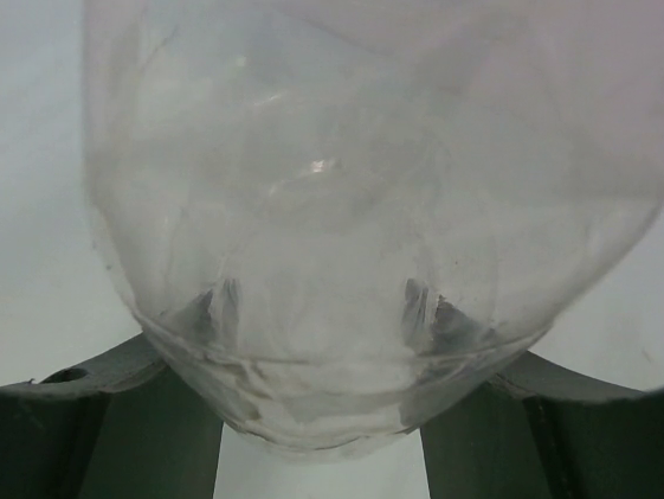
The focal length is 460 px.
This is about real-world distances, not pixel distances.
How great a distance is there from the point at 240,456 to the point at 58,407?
0.29 meters

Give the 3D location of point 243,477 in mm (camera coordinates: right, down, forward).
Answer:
(-58, 148, 303)

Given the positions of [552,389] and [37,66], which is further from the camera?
[37,66]

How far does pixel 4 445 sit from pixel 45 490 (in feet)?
0.04

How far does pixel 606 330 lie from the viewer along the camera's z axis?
0.43 meters

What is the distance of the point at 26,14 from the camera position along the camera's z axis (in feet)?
1.68

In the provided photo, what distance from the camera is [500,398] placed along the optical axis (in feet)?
0.23

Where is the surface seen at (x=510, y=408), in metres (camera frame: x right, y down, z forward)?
(0.025, 0.022, 0.065)

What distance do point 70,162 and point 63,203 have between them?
0.154ft

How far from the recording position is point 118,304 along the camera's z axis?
1.145ft

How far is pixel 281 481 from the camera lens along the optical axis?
1.003ft

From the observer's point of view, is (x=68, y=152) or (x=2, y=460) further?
(x=68, y=152)

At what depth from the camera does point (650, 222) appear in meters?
0.52

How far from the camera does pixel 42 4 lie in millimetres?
526

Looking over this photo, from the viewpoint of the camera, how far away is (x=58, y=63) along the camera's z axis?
1.567 ft

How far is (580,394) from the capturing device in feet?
0.21

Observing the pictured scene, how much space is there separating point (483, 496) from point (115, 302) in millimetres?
330

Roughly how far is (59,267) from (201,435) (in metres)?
0.31

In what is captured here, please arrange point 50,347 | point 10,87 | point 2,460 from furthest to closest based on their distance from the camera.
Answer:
point 10,87
point 50,347
point 2,460

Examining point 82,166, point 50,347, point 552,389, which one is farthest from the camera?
point 82,166

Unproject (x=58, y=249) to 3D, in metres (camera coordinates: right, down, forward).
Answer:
(-0.218, 0.000, 0.364)

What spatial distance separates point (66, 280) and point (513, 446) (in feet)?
1.20

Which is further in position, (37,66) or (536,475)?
(37,66)
